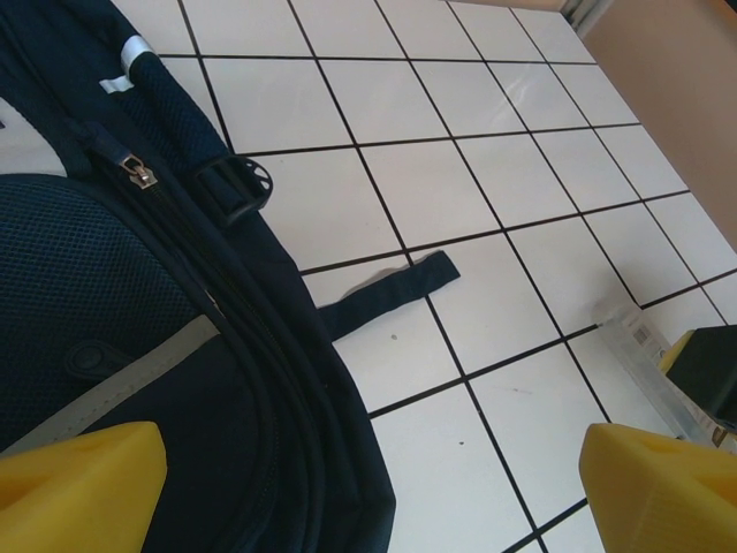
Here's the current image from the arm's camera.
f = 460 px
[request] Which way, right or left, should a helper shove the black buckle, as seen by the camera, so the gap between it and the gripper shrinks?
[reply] right
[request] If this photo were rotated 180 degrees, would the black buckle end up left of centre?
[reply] no
